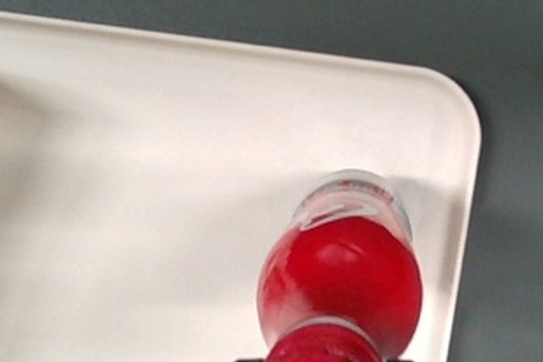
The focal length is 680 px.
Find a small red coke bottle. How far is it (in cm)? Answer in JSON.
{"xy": [340, 292], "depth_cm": 17.8}
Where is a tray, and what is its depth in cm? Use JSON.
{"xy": [141, 164], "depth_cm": 35.2}
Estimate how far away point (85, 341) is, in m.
0.358
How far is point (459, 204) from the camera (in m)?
0.340
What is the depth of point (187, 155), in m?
0.350
